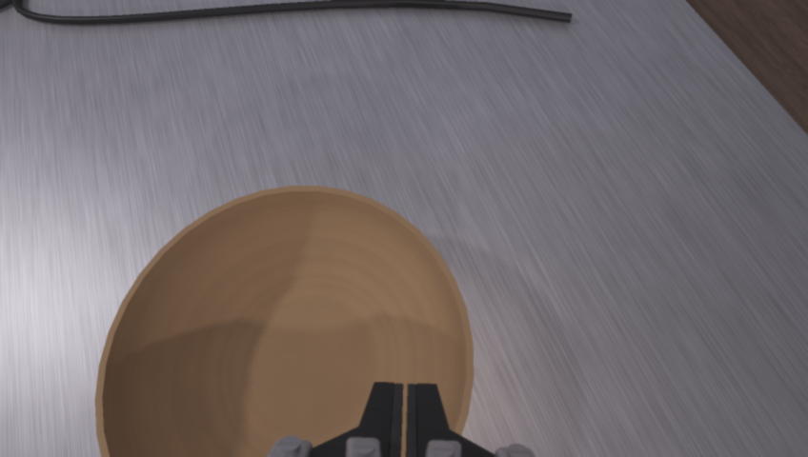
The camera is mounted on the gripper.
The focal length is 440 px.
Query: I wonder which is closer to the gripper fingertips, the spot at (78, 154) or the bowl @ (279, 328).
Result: bowl @ (279, 328)
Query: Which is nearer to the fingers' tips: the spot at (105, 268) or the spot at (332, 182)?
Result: spot at (332, 182)
